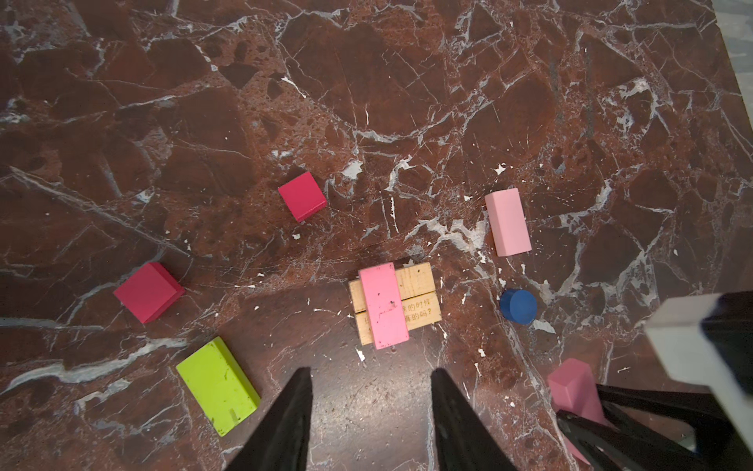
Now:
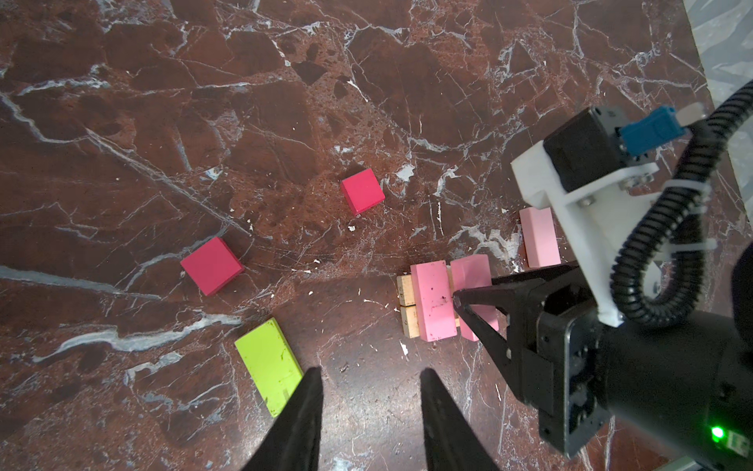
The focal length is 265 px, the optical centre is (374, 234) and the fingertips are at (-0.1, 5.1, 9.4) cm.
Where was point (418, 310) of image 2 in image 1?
[368, 316]
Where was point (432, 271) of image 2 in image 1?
[378, 276]
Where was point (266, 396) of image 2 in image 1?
[212, 416]
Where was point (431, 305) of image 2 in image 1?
[379, 311]
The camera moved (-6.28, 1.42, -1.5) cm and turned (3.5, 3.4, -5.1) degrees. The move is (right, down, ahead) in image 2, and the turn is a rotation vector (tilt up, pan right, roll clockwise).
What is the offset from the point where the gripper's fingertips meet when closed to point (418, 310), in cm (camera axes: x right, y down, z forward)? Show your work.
Same point in image 1: (368, 316)
Lens distortion: small
With the camera's turn undone = (368, 316) rotated by (-3.5, -3.4, 5.1) degrees = (344, 333)
Disparity in x = 344 - 418 = -74 px
Pixels from centre = 344 - 374 = -30 px
Depth = (focal length * move right - pixels from centre * move ahead) / disparity = (265 * (-6.28) - (-30) * (-1.5)) / (-74) = (-1664.2 - 45) / (-74) = -1709.2 / (-74) = 23.1 cm
Right of the camera ~ 3.8 cm
Down from the camera ~ 6.1 cm
From the fingertips = (right, down, depth) - fingertips = (3.8, 6.1, 23.1) - (-0.1, 5.1, 9.4) = (3.9, 1.0, 13.7) cm
Between the fingers? no
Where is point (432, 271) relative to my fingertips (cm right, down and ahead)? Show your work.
Same point in image 1: (378, 276)
Lens distortion: small
With the camera's turn undone = (378, 276) rotated by (-3.5, -3.4, 5.1) degrees = (358, 292)
Disparity in x = 358 - 432 = -74 px
Pixels from centre = 358 - 374 = -16 px
Depth = (focal length * move right - pixels from centre * move ahead) / disparity = (265 * (-6.28) - (-16) * (-1.5)) / (-74) = (-1664.2 - 24) / (-74) = -1688.2 / (-74) = 22.8 cm
Right of the camera ~ 4.9 cm
Down from the camera ~ 3.0 cm
From the fingertips = (right, down, depth) - fingertips = (4.9, 3.0, 22.8) - (-0.1, 5.1, 9.4) = (5.0, -2.1, 13.4) cm
Between the fingers? no
